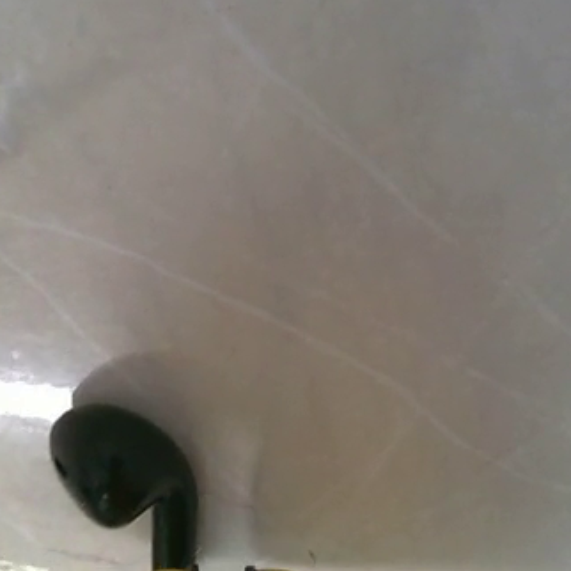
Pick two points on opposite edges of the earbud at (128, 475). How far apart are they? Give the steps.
Physical size ≈ 2.4 cm
Opposite edges: (57, 419), (196, 529)
Size in the image = √((196 − 57)² + (529 − 419)²) = 177 px
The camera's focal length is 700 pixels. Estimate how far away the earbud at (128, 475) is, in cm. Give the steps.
Depth = focal length × physical size / size in the image = 700 × 2.4 / 177 = 9.5 cm
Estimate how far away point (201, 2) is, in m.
0.070
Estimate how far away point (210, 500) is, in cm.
9.7
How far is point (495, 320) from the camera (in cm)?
8.1
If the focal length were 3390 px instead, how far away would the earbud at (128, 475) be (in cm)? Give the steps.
Depth = focal length × physical size / size in the image = 3390 × 2.4 / 177 = 46.0 cm
